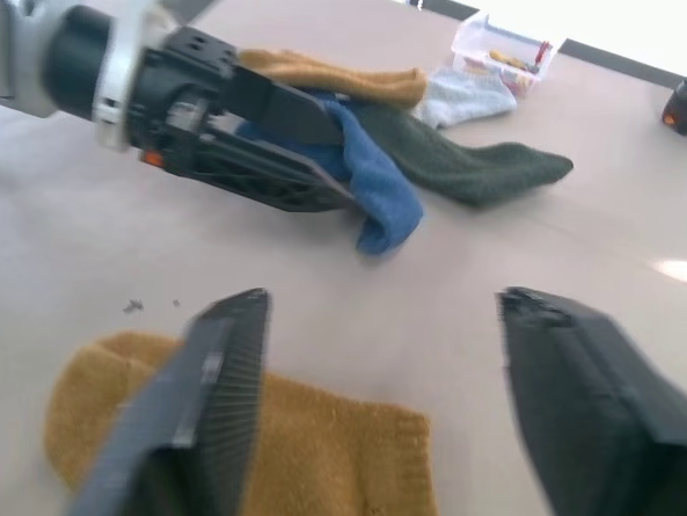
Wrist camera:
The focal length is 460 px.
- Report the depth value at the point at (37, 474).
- 16 cm
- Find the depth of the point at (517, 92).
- 47 cm
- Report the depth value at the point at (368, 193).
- 27 cm
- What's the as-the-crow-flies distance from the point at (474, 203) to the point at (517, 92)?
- 22 cm
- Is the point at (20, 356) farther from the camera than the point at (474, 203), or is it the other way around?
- The point at (474, 203)
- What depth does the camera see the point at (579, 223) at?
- 33 cm
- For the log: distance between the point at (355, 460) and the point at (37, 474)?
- 11 cm
